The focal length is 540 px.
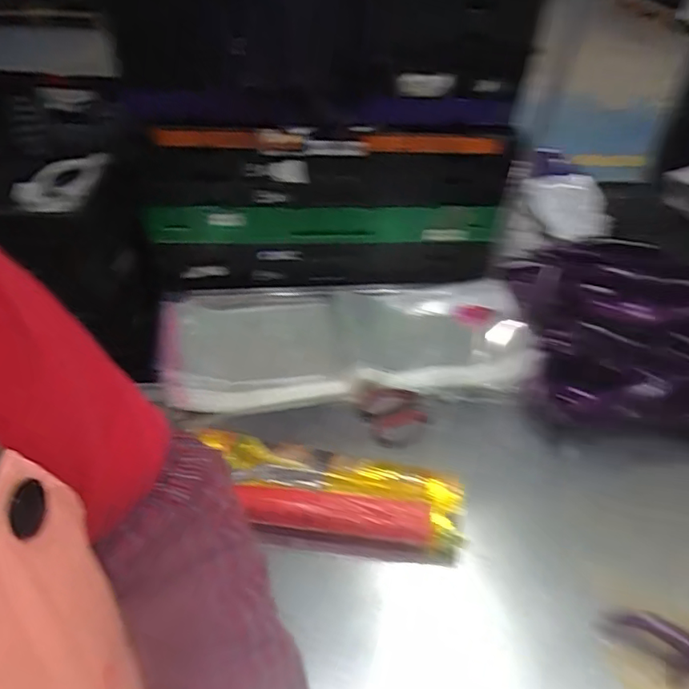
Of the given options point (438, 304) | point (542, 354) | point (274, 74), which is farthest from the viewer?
point (438, 304)

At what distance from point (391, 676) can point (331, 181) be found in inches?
27.43

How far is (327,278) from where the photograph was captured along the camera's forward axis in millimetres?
995

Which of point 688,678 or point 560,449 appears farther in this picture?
point 560,449

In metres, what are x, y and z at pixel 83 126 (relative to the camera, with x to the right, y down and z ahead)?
(-0.667, -0.557, 1.387)

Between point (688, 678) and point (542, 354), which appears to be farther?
point (542, 354)

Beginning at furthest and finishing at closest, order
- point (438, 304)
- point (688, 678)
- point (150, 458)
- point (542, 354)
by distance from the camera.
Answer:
point (438, 304)
point (542, 354)
point (688, 678)
point (150, 458)

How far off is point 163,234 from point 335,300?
1.002 feet

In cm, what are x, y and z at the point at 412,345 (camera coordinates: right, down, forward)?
(11.1, 0.2, 88.1)

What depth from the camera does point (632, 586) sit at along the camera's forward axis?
2.036 ft

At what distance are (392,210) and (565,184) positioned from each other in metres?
0.457

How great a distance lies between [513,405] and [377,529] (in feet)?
1.025

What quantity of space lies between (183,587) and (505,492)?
473 mm

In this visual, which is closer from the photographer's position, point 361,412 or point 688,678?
point 688,678

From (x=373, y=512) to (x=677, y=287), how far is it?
58.2cm

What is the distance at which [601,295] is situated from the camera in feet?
2.692

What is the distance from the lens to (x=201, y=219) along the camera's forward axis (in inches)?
34.57

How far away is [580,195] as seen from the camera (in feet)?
3.720

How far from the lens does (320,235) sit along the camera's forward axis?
3.104ft

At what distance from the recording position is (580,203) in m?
1.125

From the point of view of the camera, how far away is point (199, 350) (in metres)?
0.875

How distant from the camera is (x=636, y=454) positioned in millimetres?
864

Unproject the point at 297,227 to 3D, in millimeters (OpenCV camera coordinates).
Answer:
(-80, -199, 925)
